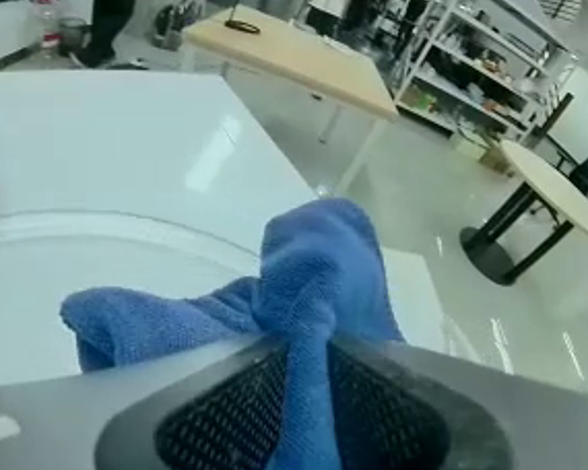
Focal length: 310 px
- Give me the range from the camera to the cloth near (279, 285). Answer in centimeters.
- The camera is separated from the cloth near (279, 285) by 11.5 centimeters.
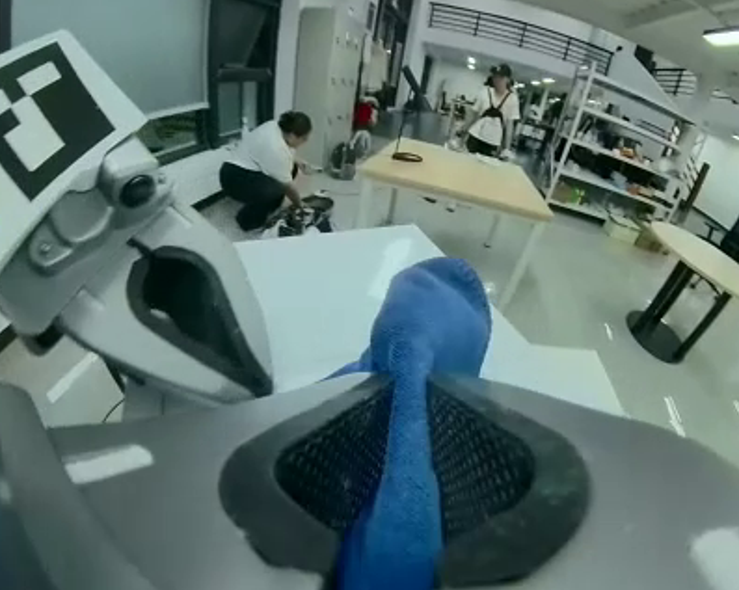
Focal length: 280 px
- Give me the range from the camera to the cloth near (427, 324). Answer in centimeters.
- The camera is separated from the cloth near (427, 324) by 10.9 centimeters.
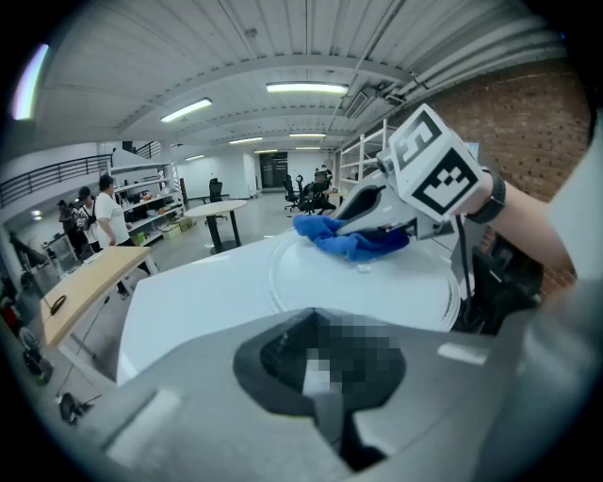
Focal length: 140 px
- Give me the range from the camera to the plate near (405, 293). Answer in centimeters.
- The camera is separated from the plate near (405, 293) by 14.5 centimeters.
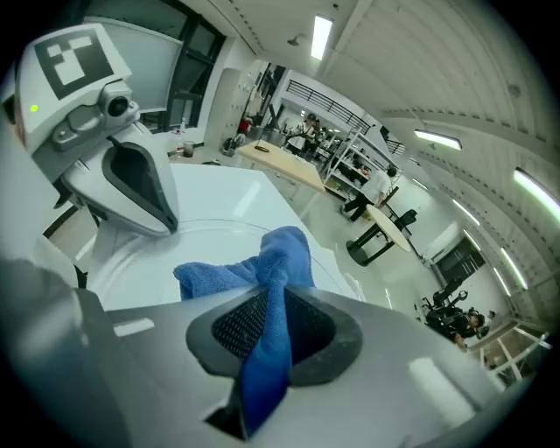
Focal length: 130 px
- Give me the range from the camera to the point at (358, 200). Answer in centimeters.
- The camera is separated from the point at (358, 200) by 279.7 centimeters.
